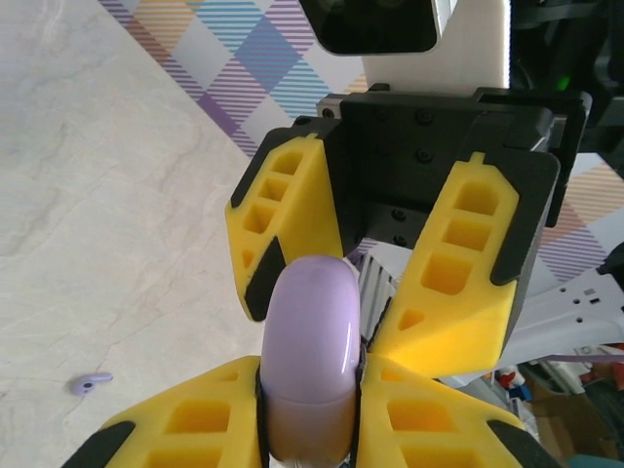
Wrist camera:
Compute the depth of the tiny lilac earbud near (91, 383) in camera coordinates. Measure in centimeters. 32.0cm
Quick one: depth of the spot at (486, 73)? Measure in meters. 0.132m
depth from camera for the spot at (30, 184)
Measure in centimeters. 37.4cm
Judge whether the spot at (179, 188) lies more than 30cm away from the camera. Yes
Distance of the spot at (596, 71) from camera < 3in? No
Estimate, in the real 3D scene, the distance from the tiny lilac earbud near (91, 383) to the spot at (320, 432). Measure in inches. 12.5in
